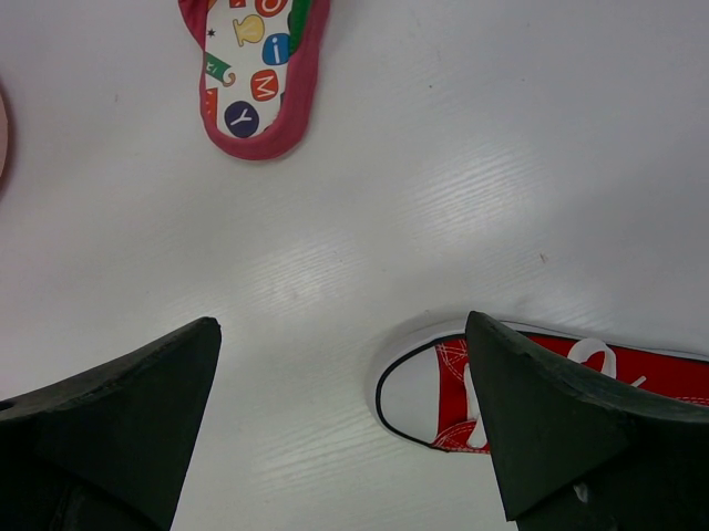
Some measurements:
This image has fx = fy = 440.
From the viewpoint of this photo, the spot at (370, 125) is 33 centimeters away.
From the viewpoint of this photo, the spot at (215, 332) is 15 centimeters away.
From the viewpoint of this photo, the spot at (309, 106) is 33 centimeters away.
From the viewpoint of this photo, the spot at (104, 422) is 8 centimeters away.
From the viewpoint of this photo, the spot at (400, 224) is 33 centimeters away.
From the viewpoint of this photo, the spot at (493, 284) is 32 centimeters away.
